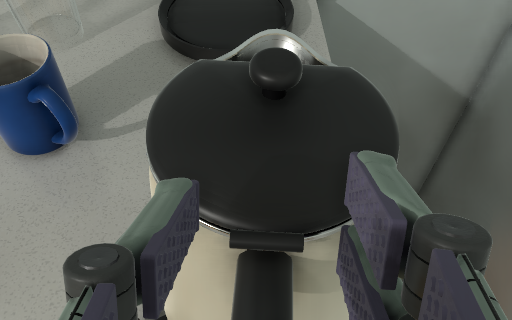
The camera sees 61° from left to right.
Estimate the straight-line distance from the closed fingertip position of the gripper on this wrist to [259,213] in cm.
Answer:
4.0

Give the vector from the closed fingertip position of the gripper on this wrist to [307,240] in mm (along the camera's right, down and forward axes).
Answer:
(17, 10, 43)

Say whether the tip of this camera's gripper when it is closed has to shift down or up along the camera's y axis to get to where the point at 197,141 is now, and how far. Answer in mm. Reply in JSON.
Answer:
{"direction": "up", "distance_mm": 30}

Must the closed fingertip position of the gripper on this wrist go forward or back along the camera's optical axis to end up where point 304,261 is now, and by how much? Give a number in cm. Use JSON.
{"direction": "forward", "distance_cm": 5.5}

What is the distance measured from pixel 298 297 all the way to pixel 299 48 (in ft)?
0.452

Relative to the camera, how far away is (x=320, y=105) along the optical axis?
20.0 cm

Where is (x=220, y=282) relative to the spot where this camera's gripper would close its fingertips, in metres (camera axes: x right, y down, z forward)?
(-0.021, 0.035, 0.073)

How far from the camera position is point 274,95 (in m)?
0.200

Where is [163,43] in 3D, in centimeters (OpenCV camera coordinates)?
(-12.1, -15.2, 56.3)

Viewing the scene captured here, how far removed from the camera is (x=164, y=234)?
0.108 metres

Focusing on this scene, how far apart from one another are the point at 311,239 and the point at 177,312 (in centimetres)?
13.4

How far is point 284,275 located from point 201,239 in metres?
0.039

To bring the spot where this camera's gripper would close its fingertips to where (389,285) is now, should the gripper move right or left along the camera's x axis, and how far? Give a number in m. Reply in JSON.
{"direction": "right", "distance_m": 0.026}

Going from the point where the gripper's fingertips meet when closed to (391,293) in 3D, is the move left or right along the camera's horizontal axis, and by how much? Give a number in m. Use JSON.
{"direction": "right", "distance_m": 0.030}

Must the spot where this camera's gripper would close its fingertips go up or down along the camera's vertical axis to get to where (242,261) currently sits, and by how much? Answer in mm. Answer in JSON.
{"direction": "down", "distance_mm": 19}

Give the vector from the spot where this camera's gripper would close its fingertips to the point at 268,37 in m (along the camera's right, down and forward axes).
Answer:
(0.003, -0.095, 0.126)

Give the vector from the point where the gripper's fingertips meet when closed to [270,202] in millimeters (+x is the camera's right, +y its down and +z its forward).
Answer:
(2, -6, 41)

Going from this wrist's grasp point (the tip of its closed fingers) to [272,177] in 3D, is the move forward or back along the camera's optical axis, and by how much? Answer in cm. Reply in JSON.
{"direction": "forward", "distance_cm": 4.7}

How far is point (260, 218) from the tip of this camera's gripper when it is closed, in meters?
0.039

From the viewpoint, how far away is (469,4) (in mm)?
700
